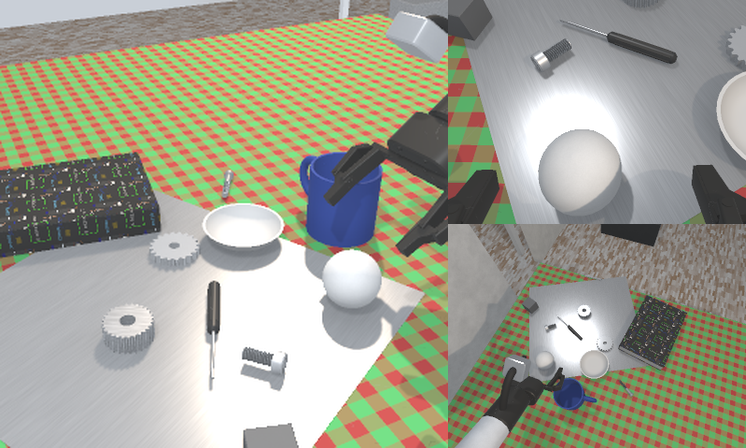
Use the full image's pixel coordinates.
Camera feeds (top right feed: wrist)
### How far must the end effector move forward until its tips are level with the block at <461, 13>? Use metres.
about 0.162 m

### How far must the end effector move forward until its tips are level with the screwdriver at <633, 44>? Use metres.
about 0.148 m

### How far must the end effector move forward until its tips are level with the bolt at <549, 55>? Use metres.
about 0.141 m

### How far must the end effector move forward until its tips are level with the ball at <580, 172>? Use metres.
about 0.019 m

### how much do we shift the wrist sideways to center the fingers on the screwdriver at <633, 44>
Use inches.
1.1 in right

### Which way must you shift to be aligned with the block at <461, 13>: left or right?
left

